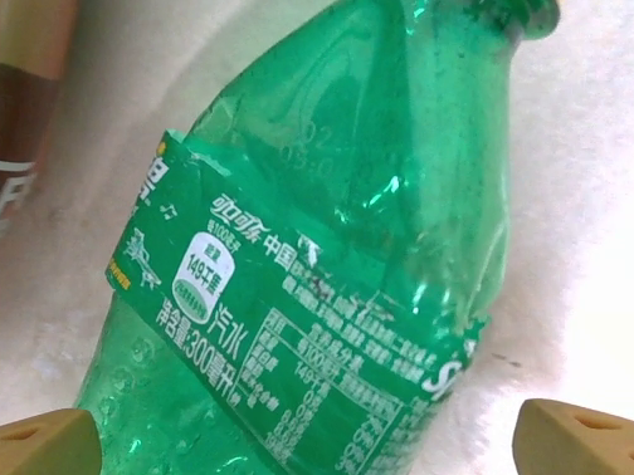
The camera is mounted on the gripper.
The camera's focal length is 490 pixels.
[INFO] camera range to the green plastic bottle at [316, 262]: 2.8 in
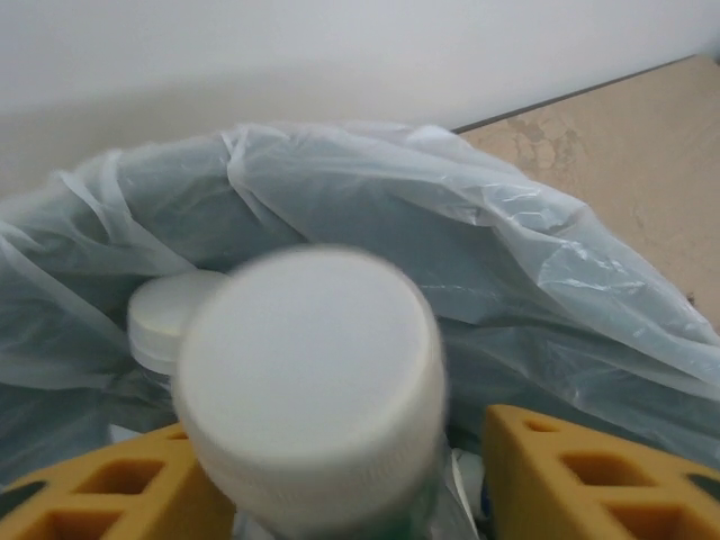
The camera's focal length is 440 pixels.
[INFO] camera range to the blurred white-capped bottle at [309, 372]: 2.3 in
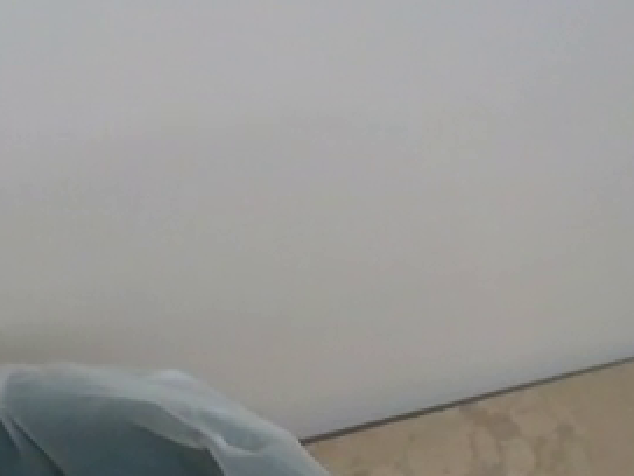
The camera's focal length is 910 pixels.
[INFO] camera range to pixel [1, 229]: 19.2 in
